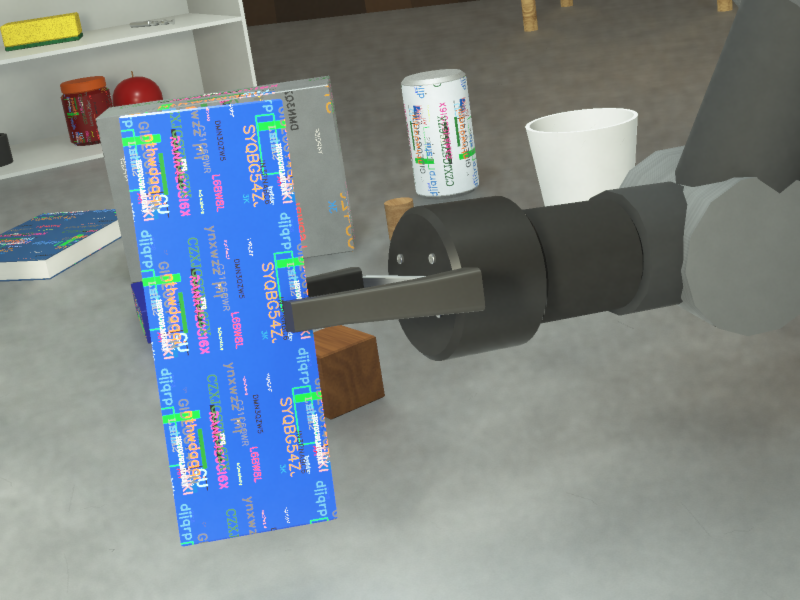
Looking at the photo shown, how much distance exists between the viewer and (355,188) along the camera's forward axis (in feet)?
4.427

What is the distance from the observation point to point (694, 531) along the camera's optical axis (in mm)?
573

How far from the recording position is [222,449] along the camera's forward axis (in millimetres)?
521

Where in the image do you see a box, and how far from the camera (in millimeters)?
[228,319], 518 millimeters

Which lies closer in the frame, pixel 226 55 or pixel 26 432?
pixel 26 432

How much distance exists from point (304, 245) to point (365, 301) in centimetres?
59.4

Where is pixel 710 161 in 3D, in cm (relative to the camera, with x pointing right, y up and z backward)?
(16.0, 7.1, -63.1)

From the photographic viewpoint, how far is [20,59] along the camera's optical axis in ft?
5.536

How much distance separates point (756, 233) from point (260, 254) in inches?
10.48

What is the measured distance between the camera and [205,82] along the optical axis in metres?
2.058

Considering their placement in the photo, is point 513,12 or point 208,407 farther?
point 513,12

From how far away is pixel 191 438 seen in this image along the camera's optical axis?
518 mm

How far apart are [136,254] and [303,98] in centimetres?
20.7

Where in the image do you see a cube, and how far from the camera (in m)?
[347, 369], 0.756 m

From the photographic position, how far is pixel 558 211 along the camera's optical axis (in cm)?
61.6

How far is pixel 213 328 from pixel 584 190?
1.716 ft

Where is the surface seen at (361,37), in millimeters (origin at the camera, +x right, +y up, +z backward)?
(-88, 598, -2793)

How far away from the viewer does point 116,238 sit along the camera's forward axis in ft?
4.196

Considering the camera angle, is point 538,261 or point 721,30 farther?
point 721,30
